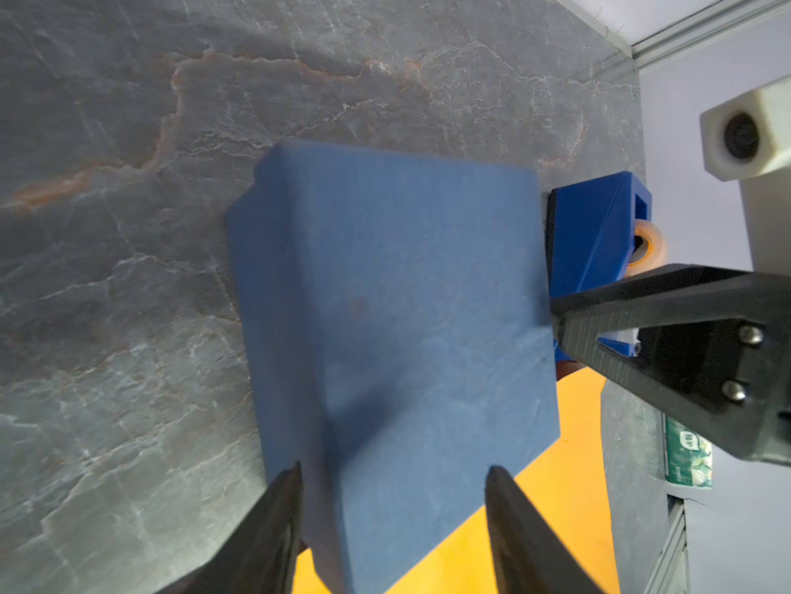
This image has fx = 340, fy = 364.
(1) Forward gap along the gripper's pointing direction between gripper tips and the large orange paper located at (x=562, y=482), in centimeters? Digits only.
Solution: 15.9
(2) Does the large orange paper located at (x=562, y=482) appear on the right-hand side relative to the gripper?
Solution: Yep
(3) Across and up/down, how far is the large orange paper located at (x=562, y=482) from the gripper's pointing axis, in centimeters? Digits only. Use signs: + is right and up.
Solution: [17.6, -21.5]
